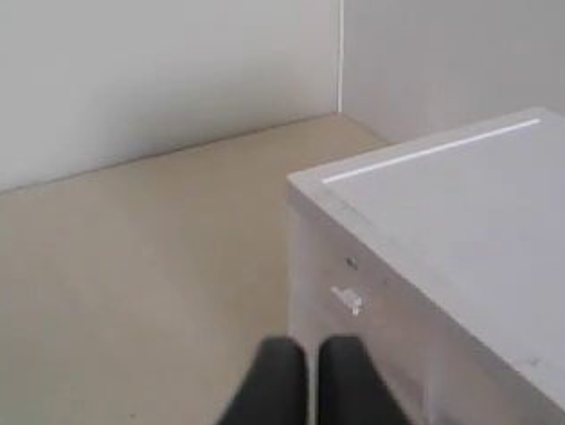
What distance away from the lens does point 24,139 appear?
1.071 meters

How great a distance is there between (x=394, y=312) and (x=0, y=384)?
416 millimetres

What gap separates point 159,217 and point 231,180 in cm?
12.2

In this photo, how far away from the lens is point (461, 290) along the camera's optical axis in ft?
1.691

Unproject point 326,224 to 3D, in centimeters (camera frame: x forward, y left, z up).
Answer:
(58.9, -2.9, -0.8)

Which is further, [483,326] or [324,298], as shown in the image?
[324,298]

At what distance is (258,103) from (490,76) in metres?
0.351

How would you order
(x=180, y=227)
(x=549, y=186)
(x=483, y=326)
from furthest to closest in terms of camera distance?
(x=180, y=227) → (x=549, y=186) → (x=483, y=326)

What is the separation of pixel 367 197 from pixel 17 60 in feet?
1.851

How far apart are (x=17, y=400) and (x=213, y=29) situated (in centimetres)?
53.4

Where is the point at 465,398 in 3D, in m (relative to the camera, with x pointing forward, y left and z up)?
(0.505, -0.103, -0.105)

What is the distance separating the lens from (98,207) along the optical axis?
1.086 metres

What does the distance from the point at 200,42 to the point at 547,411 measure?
0.783 meters

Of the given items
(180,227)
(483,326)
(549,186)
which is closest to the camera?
(483,326)

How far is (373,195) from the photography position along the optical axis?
2.018 feet

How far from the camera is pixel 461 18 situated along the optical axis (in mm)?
997

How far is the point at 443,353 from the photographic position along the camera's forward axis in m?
0.511

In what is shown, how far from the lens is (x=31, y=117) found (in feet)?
3.479

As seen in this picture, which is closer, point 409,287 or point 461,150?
point 409,287

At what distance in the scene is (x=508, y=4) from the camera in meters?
0.924

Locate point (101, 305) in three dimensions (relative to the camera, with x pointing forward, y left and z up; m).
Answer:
(0.904, 0.180, -0.092)

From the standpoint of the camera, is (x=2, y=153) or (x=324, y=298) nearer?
(x=324, y=298)

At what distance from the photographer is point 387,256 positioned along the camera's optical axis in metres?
0.544
